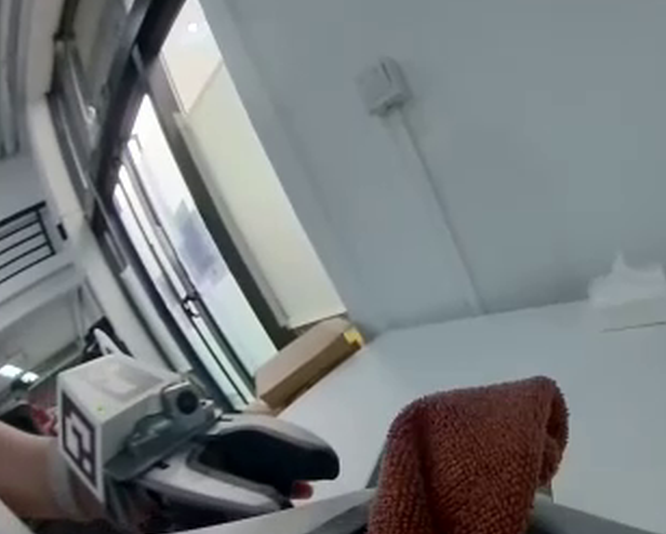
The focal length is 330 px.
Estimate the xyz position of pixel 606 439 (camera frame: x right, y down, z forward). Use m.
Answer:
(0.230, 0.145, 0.190)

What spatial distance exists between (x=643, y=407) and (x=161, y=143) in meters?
2.409

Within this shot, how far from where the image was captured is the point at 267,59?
0.820 metres

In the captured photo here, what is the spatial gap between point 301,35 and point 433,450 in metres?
0.885

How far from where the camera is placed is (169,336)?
3.118m

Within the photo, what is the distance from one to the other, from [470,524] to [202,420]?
0.764ft

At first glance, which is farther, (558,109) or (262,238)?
(262,238)

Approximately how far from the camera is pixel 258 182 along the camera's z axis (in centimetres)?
149.5

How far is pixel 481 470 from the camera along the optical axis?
5.9cm

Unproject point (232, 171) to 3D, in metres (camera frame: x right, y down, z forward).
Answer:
(-0.486, -0.456, 1.616)

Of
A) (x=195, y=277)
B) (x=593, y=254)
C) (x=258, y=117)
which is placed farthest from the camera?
(x=195, y=277)

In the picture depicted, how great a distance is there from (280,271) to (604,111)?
1.417m

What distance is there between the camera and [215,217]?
5.786 ft

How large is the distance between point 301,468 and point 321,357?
23.33 inches

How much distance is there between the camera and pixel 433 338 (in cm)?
63.2

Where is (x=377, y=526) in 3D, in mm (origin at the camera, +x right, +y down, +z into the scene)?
(7, 60, 62)

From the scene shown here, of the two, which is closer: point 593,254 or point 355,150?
point 593,254

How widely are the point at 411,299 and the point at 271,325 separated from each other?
111.5 centimetres

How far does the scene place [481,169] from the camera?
0.563 metres

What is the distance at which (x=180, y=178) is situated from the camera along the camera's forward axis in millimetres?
1921

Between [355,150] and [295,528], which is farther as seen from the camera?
[355,150]

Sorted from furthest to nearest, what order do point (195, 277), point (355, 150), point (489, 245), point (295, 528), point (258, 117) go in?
point (195, 277), point (258, 117), point (355, 150), point (489, 245), point (295, 528)

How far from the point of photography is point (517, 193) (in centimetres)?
52.7
